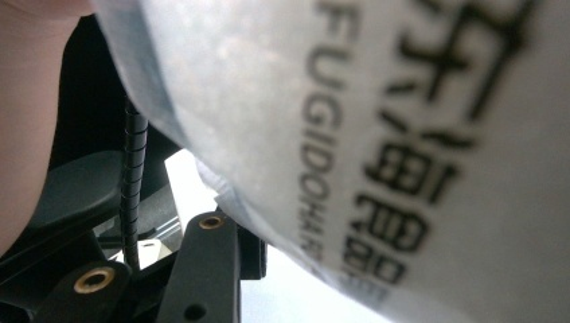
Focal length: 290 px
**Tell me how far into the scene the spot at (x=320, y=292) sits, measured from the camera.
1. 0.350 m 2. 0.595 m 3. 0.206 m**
3

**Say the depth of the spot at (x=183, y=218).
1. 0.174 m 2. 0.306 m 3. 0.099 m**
2

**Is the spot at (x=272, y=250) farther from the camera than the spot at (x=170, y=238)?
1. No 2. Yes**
1

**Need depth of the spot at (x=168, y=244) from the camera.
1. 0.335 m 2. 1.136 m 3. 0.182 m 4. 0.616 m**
2

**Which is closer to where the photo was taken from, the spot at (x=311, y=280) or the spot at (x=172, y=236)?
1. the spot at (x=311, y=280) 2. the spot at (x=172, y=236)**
1

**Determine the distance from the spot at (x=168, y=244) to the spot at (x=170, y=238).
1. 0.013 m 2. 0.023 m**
2

